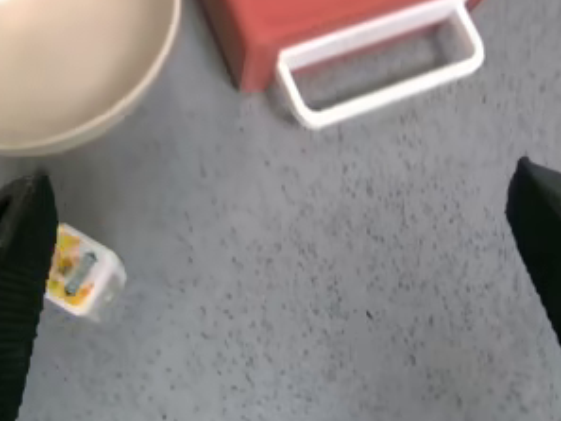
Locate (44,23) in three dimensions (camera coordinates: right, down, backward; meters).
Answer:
(-0.171, -0.135, -0.429)

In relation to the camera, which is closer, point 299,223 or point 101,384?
point 101,384

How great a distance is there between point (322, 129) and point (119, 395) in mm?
240

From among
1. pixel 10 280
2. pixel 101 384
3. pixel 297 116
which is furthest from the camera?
pixel 297 116

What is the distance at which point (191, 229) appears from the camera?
0.433m

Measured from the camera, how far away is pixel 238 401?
16.16 inches

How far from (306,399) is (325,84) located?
0.768ft

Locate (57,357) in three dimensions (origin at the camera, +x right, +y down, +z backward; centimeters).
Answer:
(-14.9, 9.9, -39.8)

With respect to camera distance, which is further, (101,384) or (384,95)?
(384,95)

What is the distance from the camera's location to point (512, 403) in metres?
0.440

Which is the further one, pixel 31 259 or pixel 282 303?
pixel 282 303

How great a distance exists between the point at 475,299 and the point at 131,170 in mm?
266

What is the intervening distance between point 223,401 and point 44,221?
326 mm

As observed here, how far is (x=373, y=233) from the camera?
1.487 ft

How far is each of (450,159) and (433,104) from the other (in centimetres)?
4.6

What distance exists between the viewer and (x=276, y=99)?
46.6 cm

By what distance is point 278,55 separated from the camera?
41.4 cm

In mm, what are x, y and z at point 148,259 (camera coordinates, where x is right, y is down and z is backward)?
(-93, 34, -423)

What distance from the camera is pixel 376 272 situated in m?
0.447

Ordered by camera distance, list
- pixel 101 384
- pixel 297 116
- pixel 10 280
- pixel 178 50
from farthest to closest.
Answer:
pixel 178 50, pixel 297 116, pixel 101 384, pixel 10 280

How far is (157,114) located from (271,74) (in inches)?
3.49

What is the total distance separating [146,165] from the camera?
43.8 centimetres

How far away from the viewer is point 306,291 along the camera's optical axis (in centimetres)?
43.5
